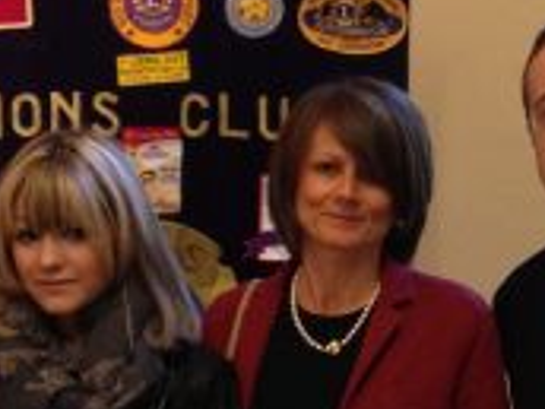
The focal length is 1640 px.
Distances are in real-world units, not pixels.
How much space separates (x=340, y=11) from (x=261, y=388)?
1.50 metres

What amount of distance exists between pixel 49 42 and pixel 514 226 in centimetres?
116

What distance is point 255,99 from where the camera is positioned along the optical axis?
3551mm

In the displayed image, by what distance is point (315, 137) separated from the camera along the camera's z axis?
225 centimetres

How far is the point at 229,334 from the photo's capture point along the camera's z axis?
7.52 ft

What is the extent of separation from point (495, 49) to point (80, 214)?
6.21 ft

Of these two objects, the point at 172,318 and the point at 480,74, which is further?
the point at 480,74

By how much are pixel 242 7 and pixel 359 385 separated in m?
1.55

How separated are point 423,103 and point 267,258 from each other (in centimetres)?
67

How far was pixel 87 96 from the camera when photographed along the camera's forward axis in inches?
139

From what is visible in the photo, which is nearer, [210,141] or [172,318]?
[172,318]

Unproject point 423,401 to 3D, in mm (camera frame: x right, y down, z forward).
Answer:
(195, 255, 2146)

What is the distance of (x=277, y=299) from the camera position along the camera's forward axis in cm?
230

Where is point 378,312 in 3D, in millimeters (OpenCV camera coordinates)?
(141, 144, 2210)

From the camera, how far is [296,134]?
2.27m

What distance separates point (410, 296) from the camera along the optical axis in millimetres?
2214

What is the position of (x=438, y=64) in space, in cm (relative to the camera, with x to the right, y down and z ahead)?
(39, -32, 390)

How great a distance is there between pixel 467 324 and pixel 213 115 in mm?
1442

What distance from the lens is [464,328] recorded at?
220cm

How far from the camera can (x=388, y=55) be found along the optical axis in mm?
3539
